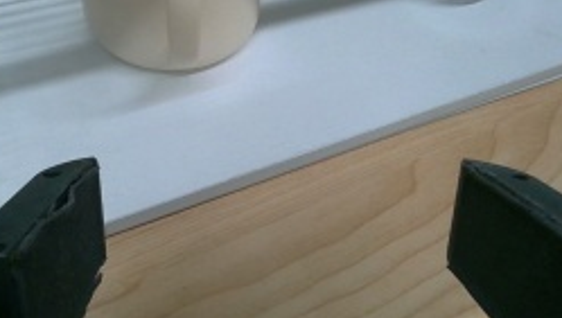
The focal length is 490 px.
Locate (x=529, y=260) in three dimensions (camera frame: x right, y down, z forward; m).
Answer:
(0.038, 0.016, 0.080)

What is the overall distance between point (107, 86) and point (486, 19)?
20.9 cm

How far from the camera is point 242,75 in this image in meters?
0.231

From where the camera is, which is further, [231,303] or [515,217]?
[231,303]

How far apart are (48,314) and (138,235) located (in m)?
0.124

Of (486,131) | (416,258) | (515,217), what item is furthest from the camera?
(486,131)

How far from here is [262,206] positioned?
0.209m

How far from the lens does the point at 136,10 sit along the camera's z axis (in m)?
0.192

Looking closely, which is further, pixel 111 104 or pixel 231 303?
pixel 111 104

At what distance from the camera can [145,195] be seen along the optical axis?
185 mm

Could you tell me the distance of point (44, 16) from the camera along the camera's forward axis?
23.6 cm

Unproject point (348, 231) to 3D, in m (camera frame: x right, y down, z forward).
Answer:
(0.027, 0.030, 0.208)

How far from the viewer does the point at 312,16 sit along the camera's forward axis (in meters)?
0.264

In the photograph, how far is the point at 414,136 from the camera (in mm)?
247

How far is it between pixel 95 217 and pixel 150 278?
0.101m

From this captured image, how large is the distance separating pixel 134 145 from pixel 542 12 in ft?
0.803

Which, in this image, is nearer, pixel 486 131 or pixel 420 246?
pixel 420 246

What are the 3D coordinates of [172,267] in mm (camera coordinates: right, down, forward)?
(-42, 42, 186)

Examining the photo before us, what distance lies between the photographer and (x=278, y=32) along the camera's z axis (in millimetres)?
253

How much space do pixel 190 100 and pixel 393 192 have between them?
0.099 metres

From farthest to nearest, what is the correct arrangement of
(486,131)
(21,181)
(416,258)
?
(486,131) → (416,258) → (21,181)

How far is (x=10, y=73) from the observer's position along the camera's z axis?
211 millimetres

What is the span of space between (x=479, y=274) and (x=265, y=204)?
12.5cm
